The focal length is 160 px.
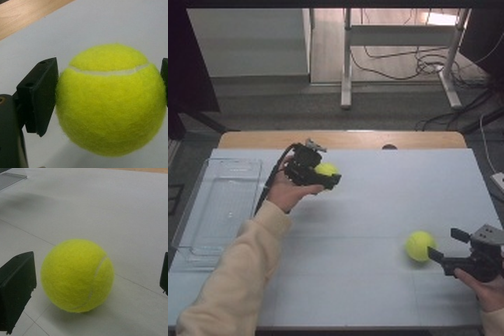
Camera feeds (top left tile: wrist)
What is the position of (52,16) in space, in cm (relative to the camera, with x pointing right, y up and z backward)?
(-5.2, 11.4, -27.2)

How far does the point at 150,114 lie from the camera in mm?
71

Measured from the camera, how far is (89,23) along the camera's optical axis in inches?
10.44

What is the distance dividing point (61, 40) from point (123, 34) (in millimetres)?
100

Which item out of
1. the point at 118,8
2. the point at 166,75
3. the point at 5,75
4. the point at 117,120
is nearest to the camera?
the point at 117,120

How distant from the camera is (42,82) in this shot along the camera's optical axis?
0.082 meters

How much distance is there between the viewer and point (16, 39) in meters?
0.255

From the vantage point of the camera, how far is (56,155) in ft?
0.609

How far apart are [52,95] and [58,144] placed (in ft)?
0.381

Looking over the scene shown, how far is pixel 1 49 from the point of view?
24.8cm

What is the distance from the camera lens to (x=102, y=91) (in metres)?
0.068

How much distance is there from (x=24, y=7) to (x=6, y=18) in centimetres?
4.0

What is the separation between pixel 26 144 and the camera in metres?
0.191

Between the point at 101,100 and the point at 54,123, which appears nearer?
the point at 101,100

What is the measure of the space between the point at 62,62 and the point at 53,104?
0.479 feet

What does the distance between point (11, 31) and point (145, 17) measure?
239 millimetres

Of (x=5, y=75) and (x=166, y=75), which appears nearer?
(x=166, y=75)

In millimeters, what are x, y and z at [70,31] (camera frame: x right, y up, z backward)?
(-21, 84, -258)

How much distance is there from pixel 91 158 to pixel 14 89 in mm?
132

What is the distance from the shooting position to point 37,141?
0.192 metres

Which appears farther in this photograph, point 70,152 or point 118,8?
point 118,8

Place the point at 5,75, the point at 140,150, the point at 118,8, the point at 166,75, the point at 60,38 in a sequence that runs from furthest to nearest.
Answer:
the point at 118,8 > the point at 60,38 > the point at 5,75 > the point at 140,150 > the point at 166,75

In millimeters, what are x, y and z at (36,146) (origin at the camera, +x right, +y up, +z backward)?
(-54, -72, -190)
